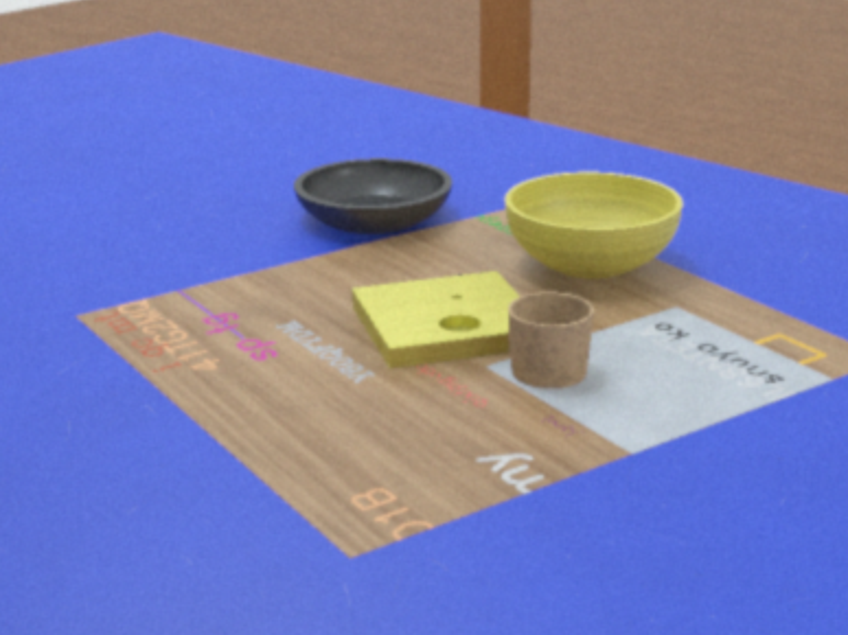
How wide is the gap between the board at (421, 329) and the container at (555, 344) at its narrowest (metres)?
0.008 meters
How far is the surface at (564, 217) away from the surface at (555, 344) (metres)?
0.200 meters
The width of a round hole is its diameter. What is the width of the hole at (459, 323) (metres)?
0.022 meters
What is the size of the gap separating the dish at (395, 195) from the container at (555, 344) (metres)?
0.178 meters
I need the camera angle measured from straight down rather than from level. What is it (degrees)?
66°
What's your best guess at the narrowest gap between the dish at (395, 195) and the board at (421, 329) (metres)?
0.089 meters
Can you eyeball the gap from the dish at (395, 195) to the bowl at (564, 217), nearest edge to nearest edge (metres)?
0.058 meters
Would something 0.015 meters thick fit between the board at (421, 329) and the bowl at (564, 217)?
Yes
